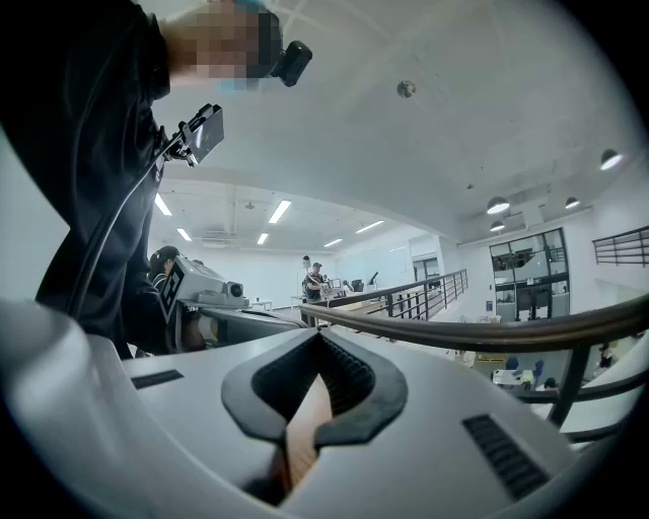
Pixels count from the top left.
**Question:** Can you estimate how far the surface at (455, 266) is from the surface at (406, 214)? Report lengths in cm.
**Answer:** 414.7

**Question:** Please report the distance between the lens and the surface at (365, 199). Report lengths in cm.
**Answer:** 200.5

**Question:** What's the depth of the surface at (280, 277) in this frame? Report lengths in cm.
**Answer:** 640.7

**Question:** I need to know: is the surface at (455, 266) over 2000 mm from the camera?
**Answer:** Yep

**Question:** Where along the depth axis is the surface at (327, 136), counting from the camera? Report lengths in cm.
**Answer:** 173.2

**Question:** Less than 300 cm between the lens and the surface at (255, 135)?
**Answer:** Yep

